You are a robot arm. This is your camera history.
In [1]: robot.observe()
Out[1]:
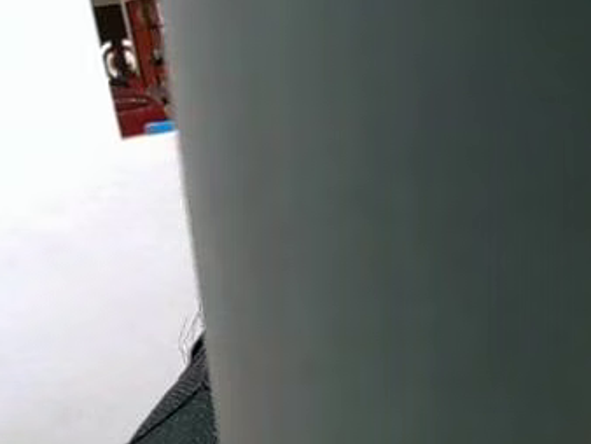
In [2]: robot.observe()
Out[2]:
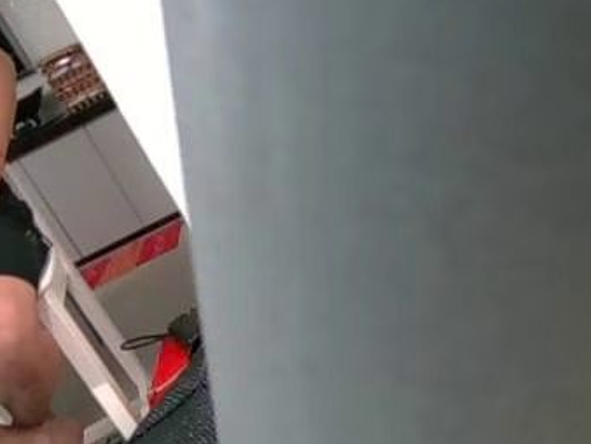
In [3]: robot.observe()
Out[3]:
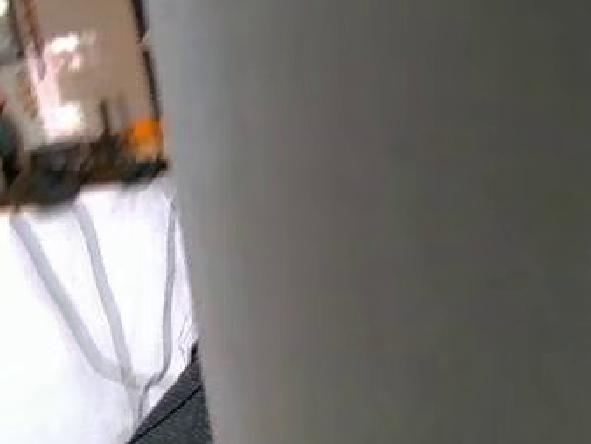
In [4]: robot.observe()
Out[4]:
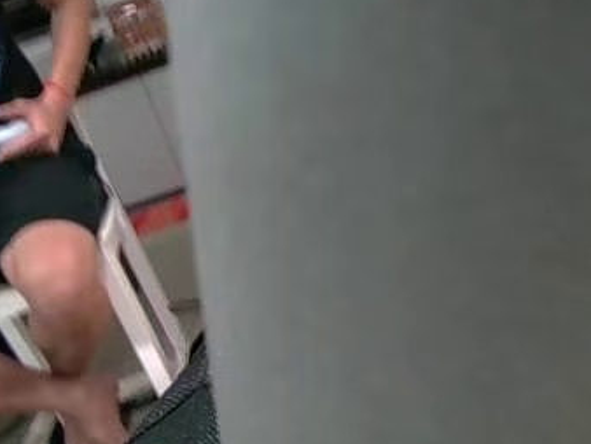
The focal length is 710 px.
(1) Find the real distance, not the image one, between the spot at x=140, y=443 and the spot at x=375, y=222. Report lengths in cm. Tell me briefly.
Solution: About 4.1 cm.
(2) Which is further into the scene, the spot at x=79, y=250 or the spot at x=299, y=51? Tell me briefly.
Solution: I think the spot at x=79, y=250.
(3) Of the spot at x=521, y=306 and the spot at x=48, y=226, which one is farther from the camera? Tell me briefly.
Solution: Looks like the spot at x=48, y=226.
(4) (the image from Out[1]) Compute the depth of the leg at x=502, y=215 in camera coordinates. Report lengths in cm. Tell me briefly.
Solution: Somewhere near 4.9 cm.
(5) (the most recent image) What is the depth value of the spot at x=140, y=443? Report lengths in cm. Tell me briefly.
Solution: Close to 7.5 cm.
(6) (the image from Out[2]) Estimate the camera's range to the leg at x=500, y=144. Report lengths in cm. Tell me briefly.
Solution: Looks like 4.6 cm.
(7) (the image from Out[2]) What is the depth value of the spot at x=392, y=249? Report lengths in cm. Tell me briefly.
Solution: 5.0 cm, roughly.
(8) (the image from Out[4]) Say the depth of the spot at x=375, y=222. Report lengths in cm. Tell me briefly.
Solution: 4.9 cm from the camera.
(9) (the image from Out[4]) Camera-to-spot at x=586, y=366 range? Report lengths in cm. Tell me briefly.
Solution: It's 4.9 cm away.
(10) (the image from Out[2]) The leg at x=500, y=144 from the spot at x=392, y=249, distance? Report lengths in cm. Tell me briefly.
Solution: Straight line: 1.1 cm.
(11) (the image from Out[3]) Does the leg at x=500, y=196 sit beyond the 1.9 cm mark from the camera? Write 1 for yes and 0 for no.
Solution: 1
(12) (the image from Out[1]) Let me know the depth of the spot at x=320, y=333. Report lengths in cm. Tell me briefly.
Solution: About 5.4 cm from the camera.
